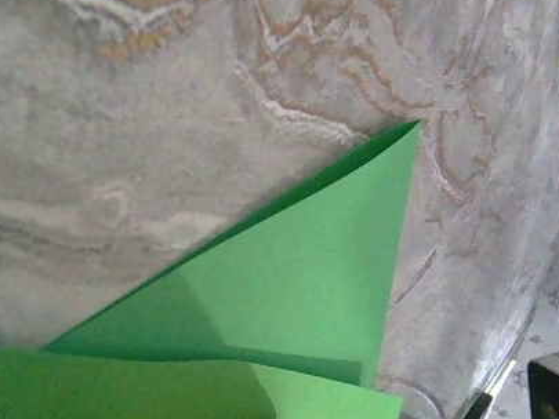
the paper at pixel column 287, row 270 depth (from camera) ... 82mm
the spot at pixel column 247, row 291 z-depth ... 76mm
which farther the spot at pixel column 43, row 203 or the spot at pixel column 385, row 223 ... the spot at pixel column 385, row 223
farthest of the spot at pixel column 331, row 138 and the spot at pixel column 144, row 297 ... the spot at pixel column 331, row 138
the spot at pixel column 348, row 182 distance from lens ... 88mm
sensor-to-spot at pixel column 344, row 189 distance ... 88mm
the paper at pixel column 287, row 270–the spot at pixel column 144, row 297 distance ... 28mm
